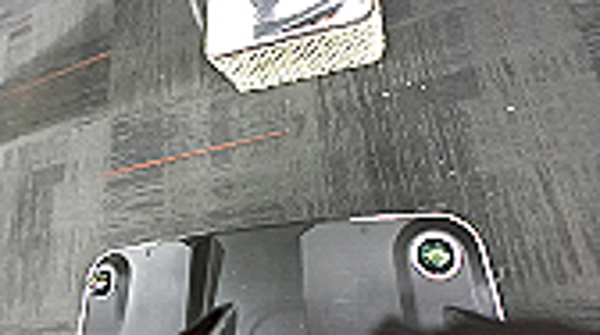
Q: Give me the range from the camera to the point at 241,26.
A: Roughly 823 mm.
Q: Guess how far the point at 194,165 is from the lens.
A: Roughly 875 mm.
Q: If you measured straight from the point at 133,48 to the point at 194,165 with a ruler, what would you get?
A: Roughly 523 mm.
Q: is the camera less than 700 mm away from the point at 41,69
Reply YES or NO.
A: NO.
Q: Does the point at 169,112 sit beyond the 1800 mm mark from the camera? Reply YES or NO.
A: NO.
